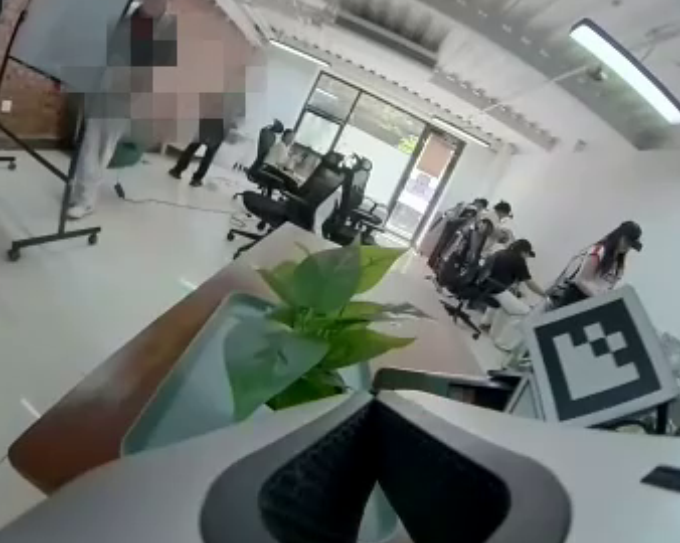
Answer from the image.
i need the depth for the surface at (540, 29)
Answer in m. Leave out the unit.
1.916
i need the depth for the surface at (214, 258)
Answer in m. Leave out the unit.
2.331
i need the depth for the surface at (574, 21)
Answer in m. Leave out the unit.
1.561
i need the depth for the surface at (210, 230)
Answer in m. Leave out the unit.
2.745
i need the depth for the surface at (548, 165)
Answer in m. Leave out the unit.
4.058
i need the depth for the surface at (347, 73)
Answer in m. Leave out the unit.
4.532
